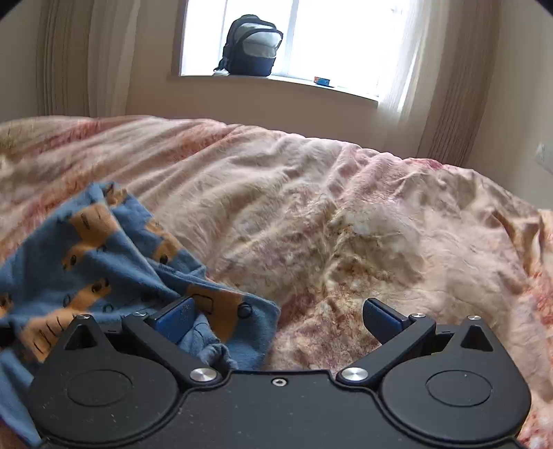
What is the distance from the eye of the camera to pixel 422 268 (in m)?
0.204

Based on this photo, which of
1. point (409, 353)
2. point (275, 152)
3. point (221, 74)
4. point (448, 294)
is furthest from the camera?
point (221, 74)

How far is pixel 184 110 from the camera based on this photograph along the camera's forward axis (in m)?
1.448

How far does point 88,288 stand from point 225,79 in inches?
61.93

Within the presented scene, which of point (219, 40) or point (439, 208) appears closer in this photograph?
point (439, 208)

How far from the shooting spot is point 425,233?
241mm

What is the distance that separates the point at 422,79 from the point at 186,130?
1.371 metres

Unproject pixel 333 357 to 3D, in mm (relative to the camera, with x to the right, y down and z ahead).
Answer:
(35, 77, 151)

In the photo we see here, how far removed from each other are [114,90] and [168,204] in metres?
1.654

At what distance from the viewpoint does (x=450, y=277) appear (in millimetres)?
188

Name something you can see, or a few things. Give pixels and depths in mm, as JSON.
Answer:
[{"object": "backpack", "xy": [253, 46], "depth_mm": 1266}, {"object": "pants", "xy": [103, 263], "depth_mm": 149}]

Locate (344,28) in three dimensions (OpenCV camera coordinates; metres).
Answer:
(0.549, -1.768, 1.596)

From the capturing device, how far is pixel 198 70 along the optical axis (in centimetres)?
149.5

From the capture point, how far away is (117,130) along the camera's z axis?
347 mm

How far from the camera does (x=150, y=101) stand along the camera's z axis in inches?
55.09

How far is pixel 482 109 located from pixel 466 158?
0.339m

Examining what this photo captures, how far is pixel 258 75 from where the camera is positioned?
1450 millimetres

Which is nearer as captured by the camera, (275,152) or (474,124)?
(275,152)
